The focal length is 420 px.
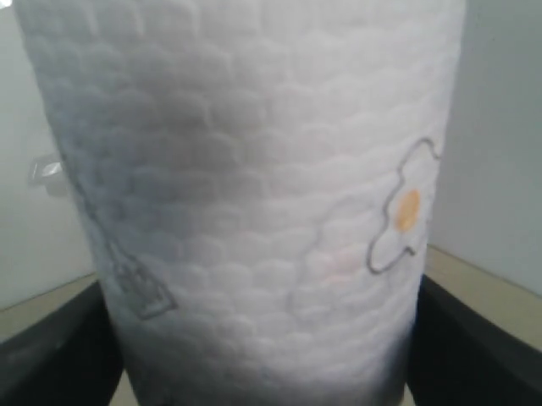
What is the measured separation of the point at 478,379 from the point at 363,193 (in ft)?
0.135

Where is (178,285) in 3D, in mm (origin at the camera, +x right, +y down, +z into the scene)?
(-14, 16, 65)

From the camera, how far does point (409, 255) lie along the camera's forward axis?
74 millimetres

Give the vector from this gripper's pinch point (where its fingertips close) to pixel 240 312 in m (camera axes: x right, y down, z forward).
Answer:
(-0.004, -0.012, -0.054)

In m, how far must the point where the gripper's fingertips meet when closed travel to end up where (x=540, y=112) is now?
0.396

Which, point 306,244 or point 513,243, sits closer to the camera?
point 306,244

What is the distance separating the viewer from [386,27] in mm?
53

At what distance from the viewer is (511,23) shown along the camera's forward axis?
0.397m

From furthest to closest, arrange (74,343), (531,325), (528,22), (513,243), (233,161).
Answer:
(513,243) > (531,325) > (528,22) > (74,343) > (233,161)

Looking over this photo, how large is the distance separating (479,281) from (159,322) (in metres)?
0.523

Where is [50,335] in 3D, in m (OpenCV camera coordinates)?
(-0.039, 0.026, 0.074)

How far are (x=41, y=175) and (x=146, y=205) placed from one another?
56.7 cm

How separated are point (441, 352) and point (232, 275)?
49mm

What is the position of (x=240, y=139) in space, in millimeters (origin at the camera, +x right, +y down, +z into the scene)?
(-4, -6, 55)

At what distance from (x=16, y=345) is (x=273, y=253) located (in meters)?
0.047

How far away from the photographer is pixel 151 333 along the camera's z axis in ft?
0.238

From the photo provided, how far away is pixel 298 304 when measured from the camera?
0.066 m

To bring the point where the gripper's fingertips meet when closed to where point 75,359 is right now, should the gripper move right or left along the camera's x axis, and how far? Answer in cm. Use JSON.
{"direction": "left", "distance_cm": 3.5}

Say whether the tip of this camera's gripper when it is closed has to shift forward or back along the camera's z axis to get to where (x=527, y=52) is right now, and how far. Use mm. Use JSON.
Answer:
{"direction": "forward", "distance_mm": 273}

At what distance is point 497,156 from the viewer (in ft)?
1.500

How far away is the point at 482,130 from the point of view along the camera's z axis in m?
0.461

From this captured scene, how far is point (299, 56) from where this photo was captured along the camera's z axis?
51mm

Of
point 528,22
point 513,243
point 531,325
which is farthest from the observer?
point 513,243

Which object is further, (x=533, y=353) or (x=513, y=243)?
(x=513, y=243)

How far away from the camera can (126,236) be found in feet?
0.214

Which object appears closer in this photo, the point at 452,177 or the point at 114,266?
the point at 114,266

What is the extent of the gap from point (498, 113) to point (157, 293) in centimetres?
46.1
